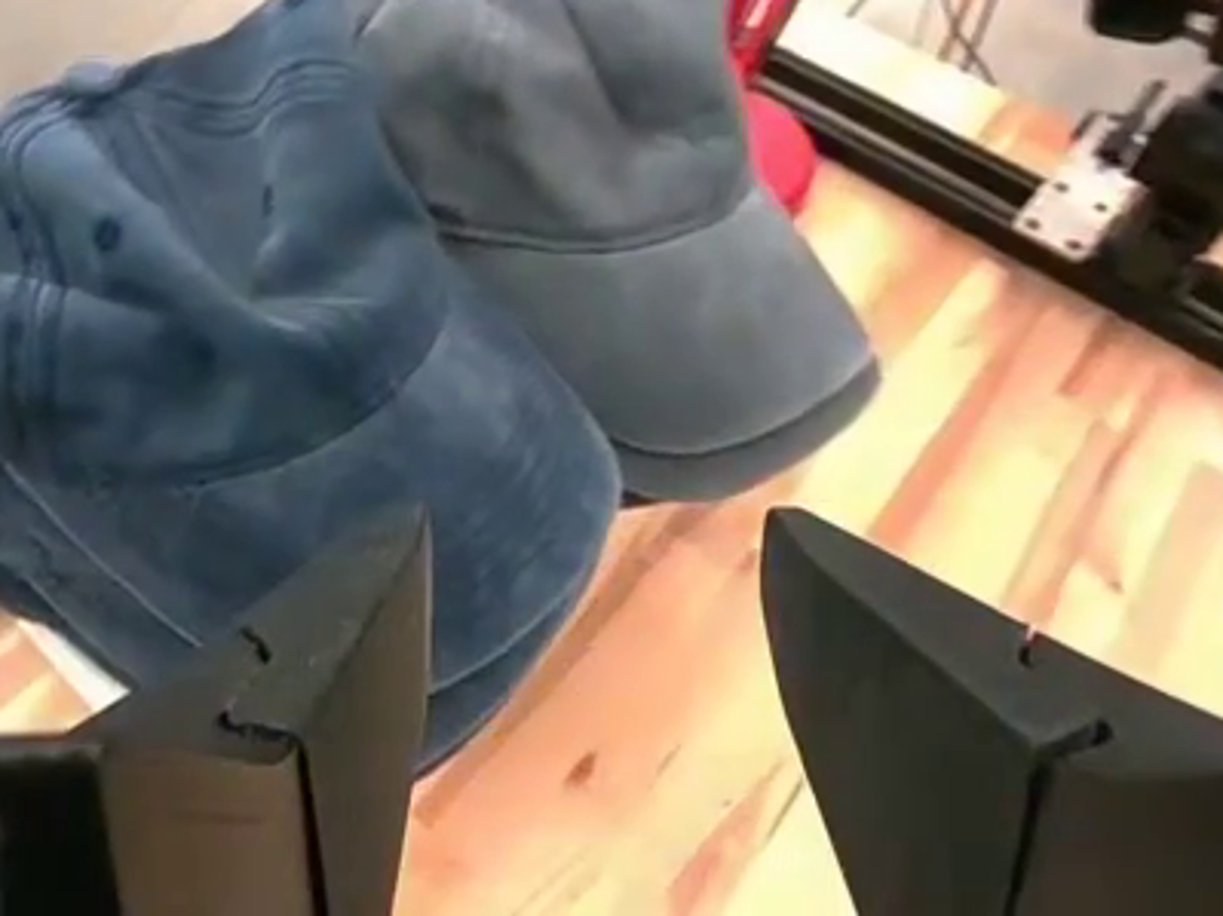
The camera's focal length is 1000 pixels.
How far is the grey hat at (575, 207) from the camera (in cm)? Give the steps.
Physical size ≈ 8.8 cm
Opposite edges: (456, 254), (745, 142)
Size in pixels = sqrt((745 - 456)^2 + (254 - 142)^2) = 310 px
Distance from the camera = focal length * physical size / size in pixels = 1000 * 8.8 / 310 = 28.4 cm
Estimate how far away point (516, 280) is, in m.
0.280
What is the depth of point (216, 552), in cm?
25.3
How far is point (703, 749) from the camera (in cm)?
50.3
